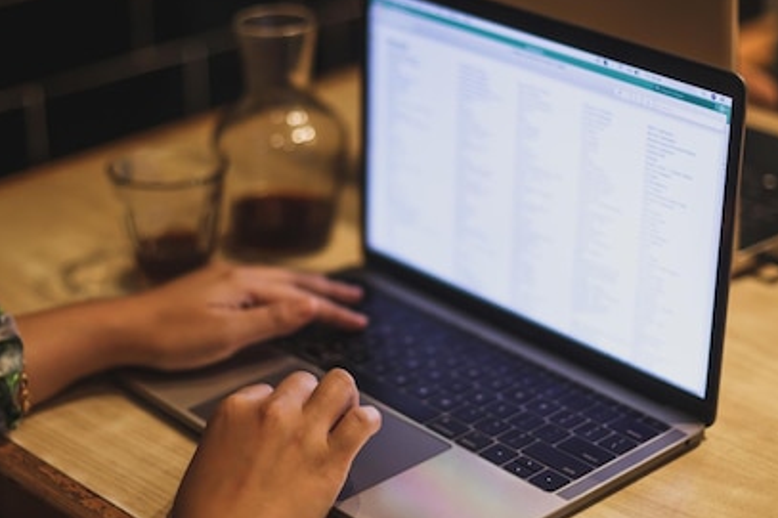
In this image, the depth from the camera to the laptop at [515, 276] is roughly 1.3 m.
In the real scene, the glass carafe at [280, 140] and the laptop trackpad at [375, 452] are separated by 0.3 m, point to point.
